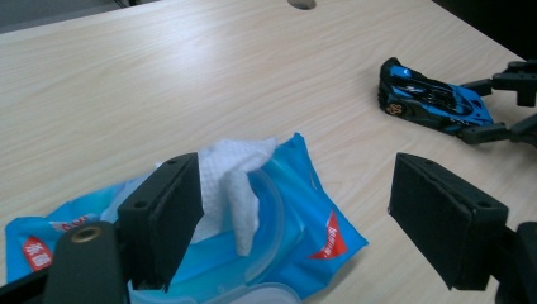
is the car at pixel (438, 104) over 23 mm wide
yep
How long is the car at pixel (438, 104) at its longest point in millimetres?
129
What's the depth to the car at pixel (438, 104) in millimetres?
319
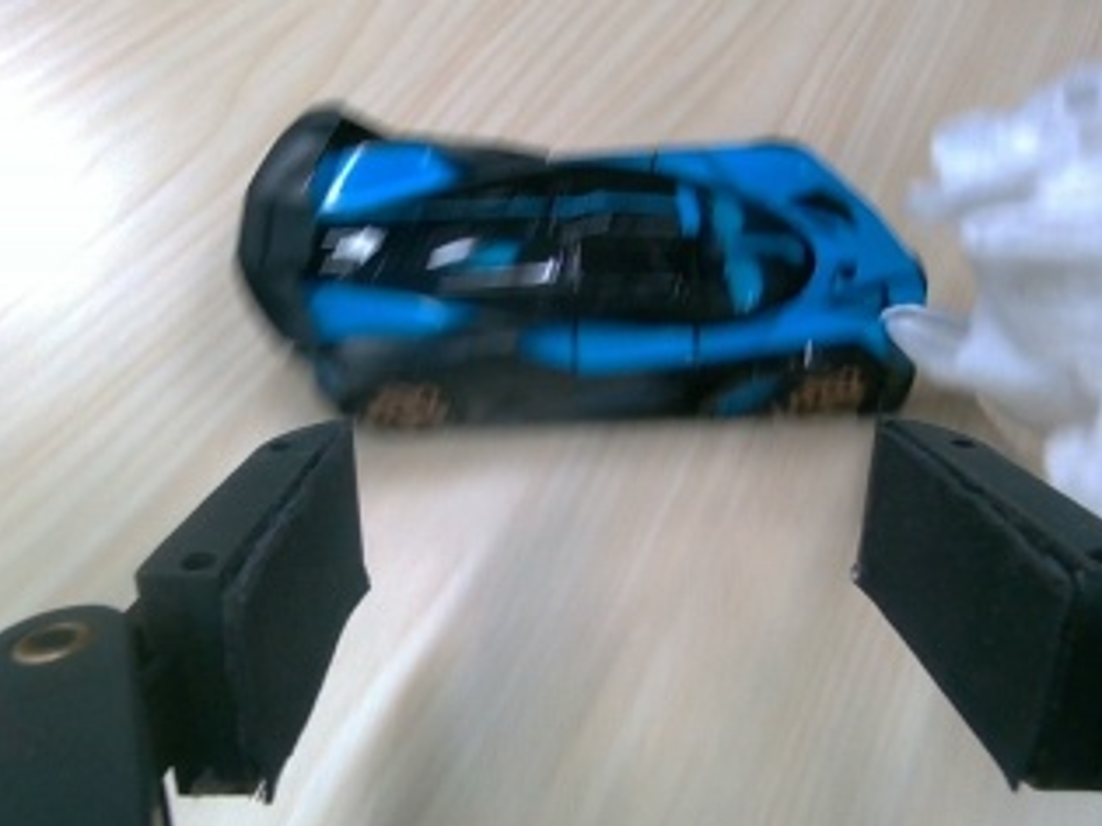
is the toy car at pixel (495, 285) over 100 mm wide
nope
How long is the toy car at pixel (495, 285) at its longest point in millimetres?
134
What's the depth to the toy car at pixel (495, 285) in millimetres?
149
